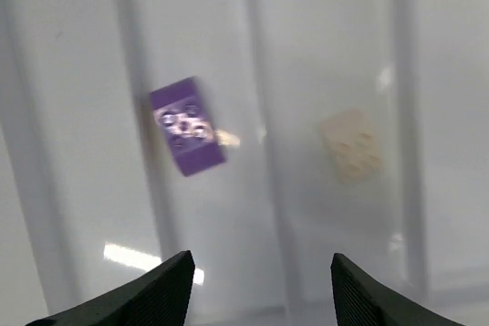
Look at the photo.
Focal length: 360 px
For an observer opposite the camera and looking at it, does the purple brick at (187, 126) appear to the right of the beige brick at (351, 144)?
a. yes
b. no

a.

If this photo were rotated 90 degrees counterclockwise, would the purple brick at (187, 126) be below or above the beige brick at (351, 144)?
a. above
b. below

b.

